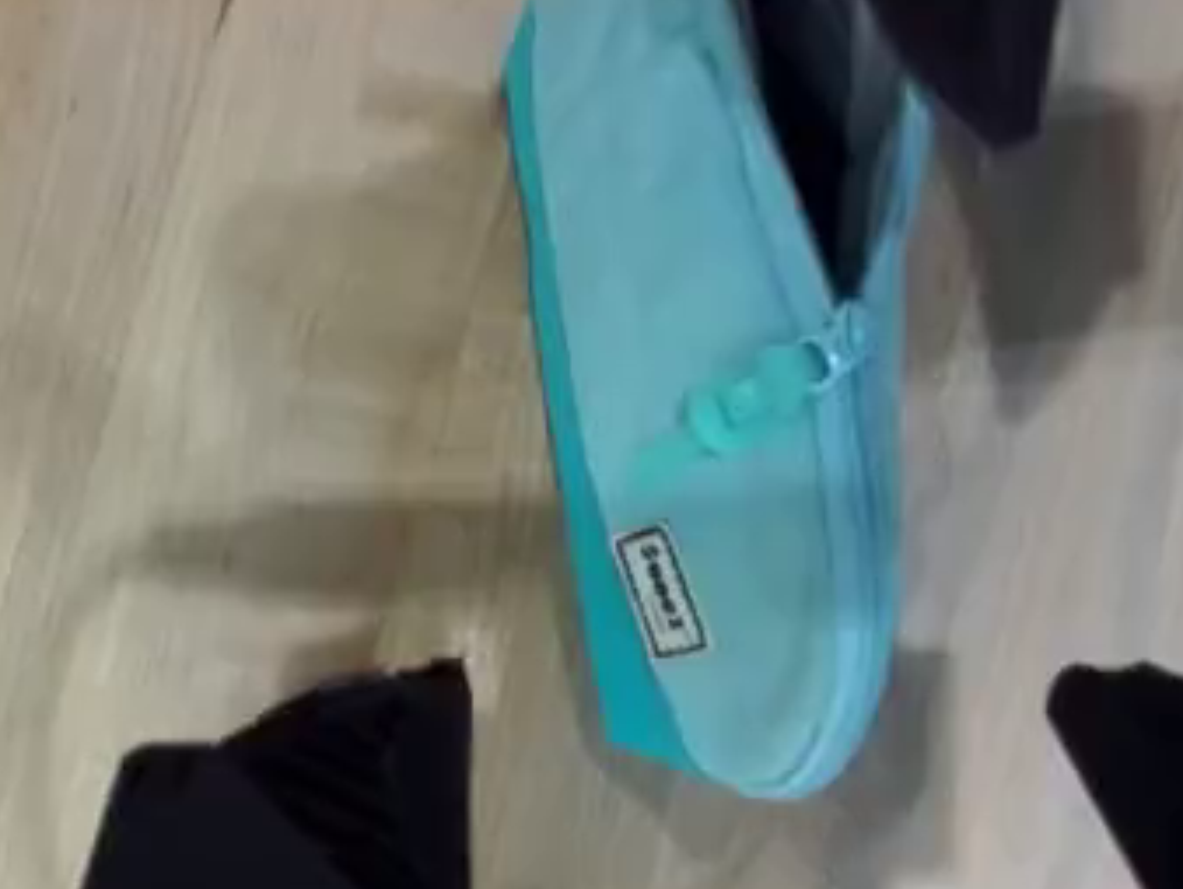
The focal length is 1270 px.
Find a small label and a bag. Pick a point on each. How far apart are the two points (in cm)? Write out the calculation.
Small label: at (670, 617), depth ≈ 31.7 cm
Bag: at (715, 302), depth ≈ 27.9 cm
Difference across the image ≈ 7.0 cm
Depth difference = 31.7 − 27.9 = 3.8 cm
Straight-line distance = √(difference across the image² + depth difference²) = √(7.0² + 3.8²) = 8.0 cm
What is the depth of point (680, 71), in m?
0.279
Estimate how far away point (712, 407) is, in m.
0.281
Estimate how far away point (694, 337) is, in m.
0.286
